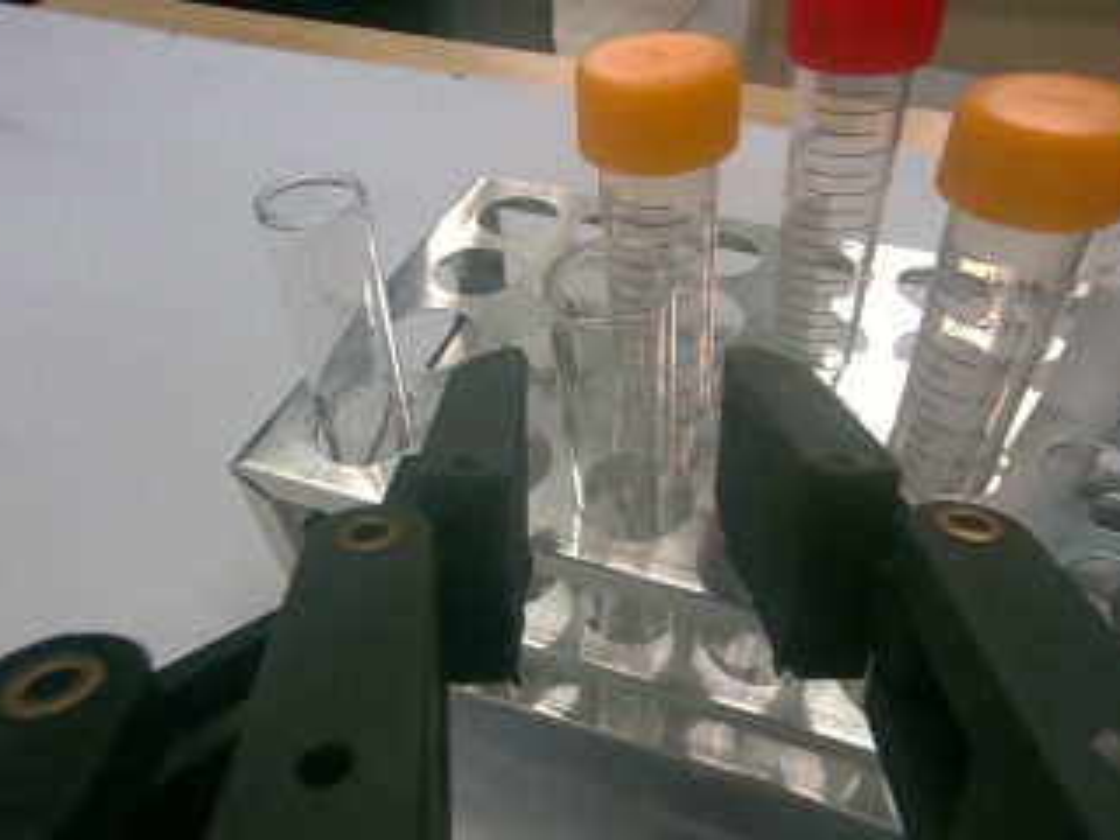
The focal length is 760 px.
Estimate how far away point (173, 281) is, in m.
0.284
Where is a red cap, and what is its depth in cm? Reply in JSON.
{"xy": [852, 36], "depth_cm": 10.0}
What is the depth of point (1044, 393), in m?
0.130
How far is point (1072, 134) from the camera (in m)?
0.079
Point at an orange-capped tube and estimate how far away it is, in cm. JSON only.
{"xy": [656, 78], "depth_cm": 8.8}
